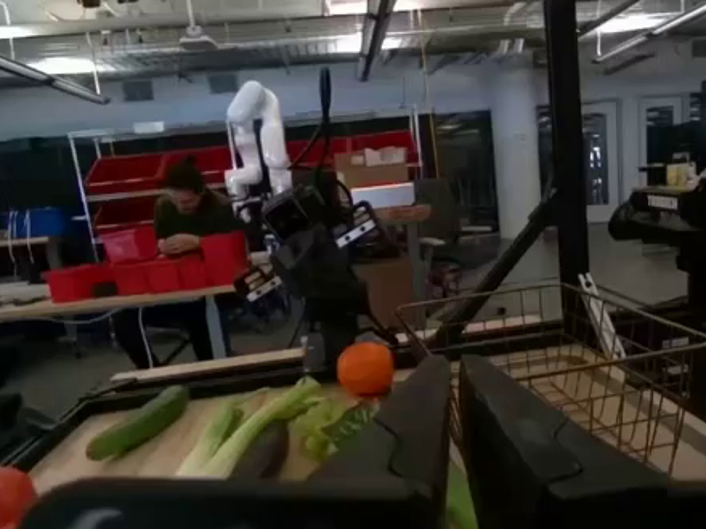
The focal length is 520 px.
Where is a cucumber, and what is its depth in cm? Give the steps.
Position in the image: (159, 414)
Endpoints: (91, 459), (187, 394)
Apparent span = sqrt((187 - 91)**2 + (459 - 394)**2) = 116 px
Actual span ~ 14.3 cm
Distance from the camera = focal length * actual span / apparent span = 520 * 14.3 / 116 = 64.1 cm
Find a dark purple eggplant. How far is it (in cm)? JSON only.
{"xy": [262, 459], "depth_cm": 49.7}
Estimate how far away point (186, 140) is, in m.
4.922
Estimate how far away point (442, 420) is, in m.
0.076
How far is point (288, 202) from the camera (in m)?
0.599
